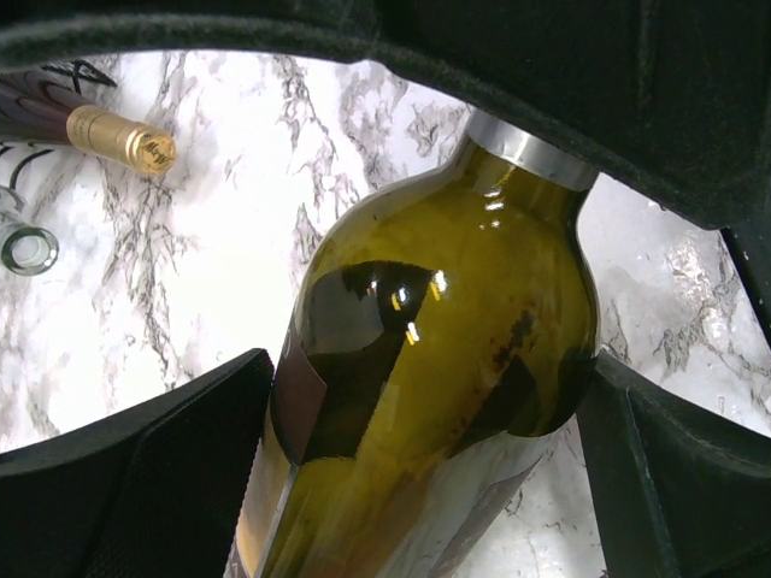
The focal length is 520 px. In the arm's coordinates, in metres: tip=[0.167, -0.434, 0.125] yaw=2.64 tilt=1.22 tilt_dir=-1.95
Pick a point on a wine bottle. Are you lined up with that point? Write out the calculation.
Wine bottle: at (449, 338)
Spot straight below the gripper: (421, 361)
Error right in the image ≈ 0.022 m
Error up in the image ≈ -0.005 m (measured in the arm's xy plane; from this camera angle, the point appears above the landing spot)
Image right, in the arm's axes = (cos(yaw), sin(yaw)) = (cos(2.64), sin(2.64)) = (-0.877, 0.481)
Image up, in the arm's axes = (-sin(yaw), cos(yaw)) = (-0.481, -0.877)
Move = error right * image right + error up * image up = 0.022 * (-0.877, 0.481) + (-0.005) * (-0.481, -0.877) = (-0.017, 0.015) m
Target = tip + move = (0.167, -0.434) + (-0.017, 0.015) = (0.150, -0.419) m
Distance to move = sqrt((-0.017)^2 + 0.015^2) = 0.023 m
Lined up (within 0.02 m)? 0.023 >= 0.02, so no
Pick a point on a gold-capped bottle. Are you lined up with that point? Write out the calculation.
Gold-capped bottle: at (113, 135)
Spot straight below the gripper: (421, 361)
Error right in the image ≈ -0.210 m
Error up in the image ≈ 0.155 m
Image right, in the arm's axes = (cos(yaw), sin(yaw)) = (cos(2.64), sin(2.64)) = (-0.877, 0.481)
Image up, in the arm's axes = (-sin(yaw), cos(yaw)) = (-0.481, -0.877)
Move = error right * image right + error up * image up = -0.210 * (-0.877, 0.481) + 0.155 * (-0.481, -0.877) = (0.110, -0.237) m
Target = tip + move = (0.167, -0.434) + (0.110, -0.237) = (0.277, -0.671) m
Distance to move = sqrt(0.110^2 + (-0.237)^2) = 0.261 m
Lined up (within 0.02 m)? 0.261 >= 0.02, so no
